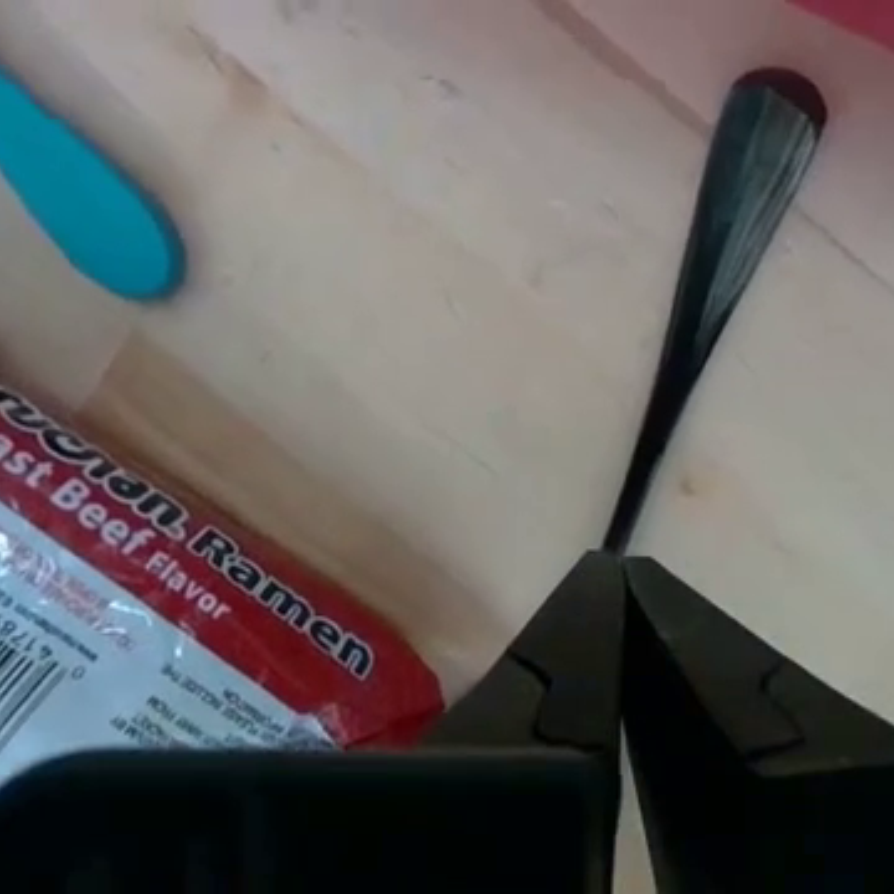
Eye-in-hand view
the thin dark utensil sideways distance from gripper - 1.1 inches to the right
the thin dark utensil up/down from approach axis (gripper frame) - 2.4 inches up
fingertip plane to the thin dark utensil - 2.0 inches
